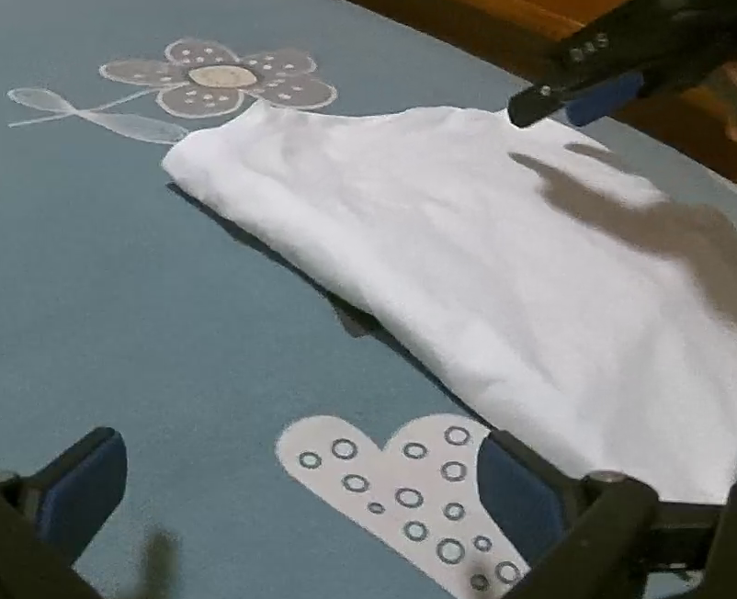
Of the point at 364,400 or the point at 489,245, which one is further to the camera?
the point at 489,245

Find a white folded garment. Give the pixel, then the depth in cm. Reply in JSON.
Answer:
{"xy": [503, 247], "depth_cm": 30.5}

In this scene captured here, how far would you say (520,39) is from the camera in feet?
2.094

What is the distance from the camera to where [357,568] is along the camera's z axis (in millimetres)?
186

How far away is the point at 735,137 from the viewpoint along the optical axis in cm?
28.8

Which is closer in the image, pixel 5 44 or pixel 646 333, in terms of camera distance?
pixel 646 333

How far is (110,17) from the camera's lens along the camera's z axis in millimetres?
513

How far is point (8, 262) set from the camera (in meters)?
0.244

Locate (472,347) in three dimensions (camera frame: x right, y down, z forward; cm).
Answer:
(3.8, 1.7, 24.8)

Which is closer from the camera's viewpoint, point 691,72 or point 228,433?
point 228,433

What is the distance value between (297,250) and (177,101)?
185 millimetres

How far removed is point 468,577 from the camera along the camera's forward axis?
193mm

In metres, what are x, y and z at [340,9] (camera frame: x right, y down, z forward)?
(-0.025, -0.305, 0.679)

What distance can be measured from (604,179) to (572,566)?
0.346m

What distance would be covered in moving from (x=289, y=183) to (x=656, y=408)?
0.183m

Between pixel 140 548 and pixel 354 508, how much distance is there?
0.216ft

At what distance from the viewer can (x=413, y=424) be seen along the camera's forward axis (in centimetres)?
23.9

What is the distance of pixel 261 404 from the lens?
226 mm
